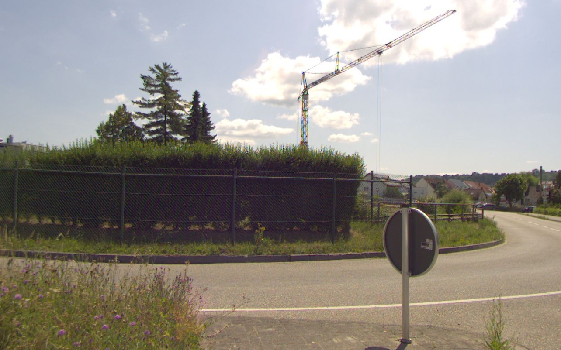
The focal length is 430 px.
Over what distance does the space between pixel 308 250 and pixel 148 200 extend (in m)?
4.94

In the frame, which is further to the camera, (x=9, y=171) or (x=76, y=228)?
(x=9, y=171)

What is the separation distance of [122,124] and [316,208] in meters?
46.1

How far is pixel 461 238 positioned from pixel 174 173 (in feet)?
30.5

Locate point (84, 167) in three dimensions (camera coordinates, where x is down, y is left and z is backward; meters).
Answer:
(-0.22, 5.70, -12.11)

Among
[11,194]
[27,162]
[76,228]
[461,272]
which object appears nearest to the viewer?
[461,272]

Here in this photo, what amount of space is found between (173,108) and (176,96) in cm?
254

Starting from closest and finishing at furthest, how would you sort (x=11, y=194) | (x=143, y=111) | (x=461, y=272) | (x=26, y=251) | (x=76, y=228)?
(x=461, y=272) < (x=26, y=251) < (x=11, y=194) < (x=76, y=228) < (x=143, y=111)

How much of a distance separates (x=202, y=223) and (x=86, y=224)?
3.39m

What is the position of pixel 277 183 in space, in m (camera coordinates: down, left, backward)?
(0.23, 0.12, -13.03)

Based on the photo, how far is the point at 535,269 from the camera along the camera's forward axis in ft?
30.4

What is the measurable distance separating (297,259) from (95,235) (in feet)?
17.1

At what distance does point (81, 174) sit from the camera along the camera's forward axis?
12.2 m

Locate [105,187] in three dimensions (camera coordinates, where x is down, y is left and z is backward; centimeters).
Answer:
(33, 513, -1221)

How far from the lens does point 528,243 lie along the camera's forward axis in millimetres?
15186

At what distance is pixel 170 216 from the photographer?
40.8ft

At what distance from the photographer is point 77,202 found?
40.1 feet

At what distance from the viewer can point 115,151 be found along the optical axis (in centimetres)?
1208

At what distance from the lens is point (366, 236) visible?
13278mm

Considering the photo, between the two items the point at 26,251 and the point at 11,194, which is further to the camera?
the point at 11,194

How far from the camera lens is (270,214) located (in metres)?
13.2

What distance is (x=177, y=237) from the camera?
11273 millimetres

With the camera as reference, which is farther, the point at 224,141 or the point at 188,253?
the point at 224,141
